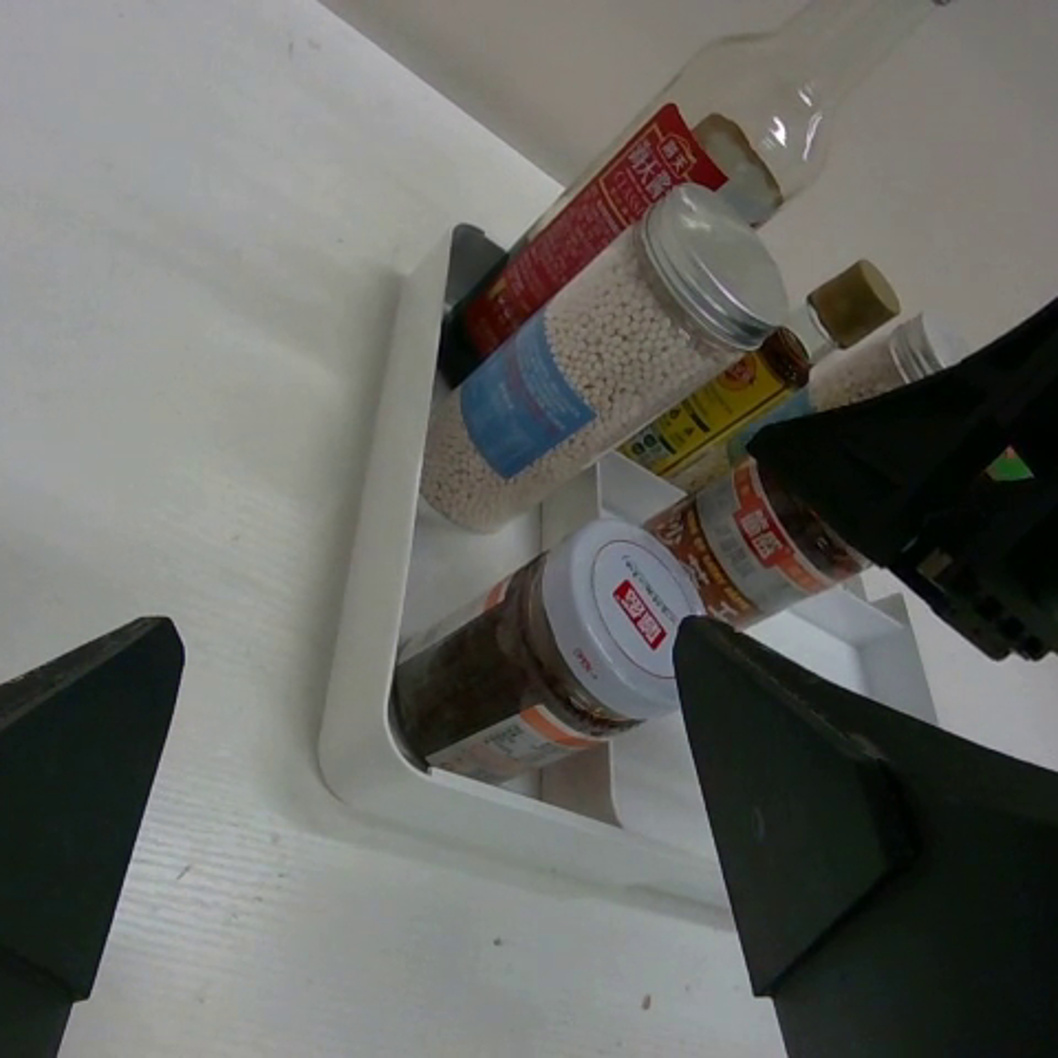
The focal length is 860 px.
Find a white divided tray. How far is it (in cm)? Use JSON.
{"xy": [611, 816], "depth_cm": 29.4}
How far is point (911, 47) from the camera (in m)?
0.521
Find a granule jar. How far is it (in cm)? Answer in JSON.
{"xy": [679, 298], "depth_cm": 26.6}
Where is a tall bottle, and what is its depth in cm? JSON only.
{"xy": [739, 126], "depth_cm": 29.3}
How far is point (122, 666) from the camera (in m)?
0.127
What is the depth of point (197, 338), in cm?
32.8
